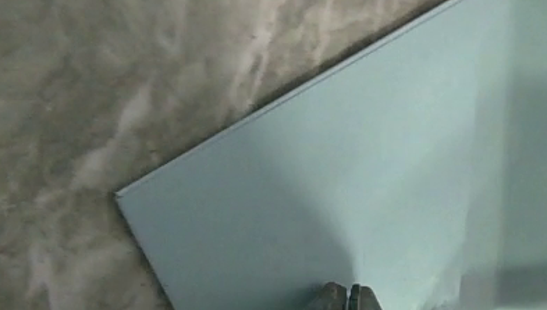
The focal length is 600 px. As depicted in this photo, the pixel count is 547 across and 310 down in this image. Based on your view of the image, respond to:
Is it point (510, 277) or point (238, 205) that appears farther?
point (510, 277)

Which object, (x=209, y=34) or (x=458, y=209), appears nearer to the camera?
(x=209, y=34)

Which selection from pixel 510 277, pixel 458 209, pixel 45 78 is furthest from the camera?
pixel 510 277

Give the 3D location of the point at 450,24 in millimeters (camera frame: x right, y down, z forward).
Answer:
(42, -31, 141)

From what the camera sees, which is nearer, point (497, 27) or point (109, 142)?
point (109, 142)

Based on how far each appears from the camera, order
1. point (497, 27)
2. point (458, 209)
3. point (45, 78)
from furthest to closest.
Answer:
point (458, 209) > point (497, 27) > point (45, 78)

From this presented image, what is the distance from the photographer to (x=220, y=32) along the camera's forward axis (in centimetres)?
10.5

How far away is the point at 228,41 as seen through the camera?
107mm

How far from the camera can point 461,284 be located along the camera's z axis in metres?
0.195

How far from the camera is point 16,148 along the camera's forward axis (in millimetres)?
92

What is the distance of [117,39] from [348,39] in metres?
0.048

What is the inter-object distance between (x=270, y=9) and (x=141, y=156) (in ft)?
0.111

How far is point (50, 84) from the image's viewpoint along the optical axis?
0.091 m

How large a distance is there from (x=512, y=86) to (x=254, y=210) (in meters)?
0.091

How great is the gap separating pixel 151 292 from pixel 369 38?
0.067m

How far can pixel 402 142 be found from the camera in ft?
0.480

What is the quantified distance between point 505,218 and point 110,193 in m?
0.143

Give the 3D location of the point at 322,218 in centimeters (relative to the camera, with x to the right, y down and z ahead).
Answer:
(1.1, 1.5, 13.8)

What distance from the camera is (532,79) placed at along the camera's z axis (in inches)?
6.81

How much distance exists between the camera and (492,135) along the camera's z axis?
17.2 cm

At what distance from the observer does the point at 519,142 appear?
7.18 inches

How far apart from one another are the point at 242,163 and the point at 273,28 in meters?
0.025

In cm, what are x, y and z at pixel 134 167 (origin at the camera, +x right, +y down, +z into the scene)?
(-2.2, 0.2, 10.5)
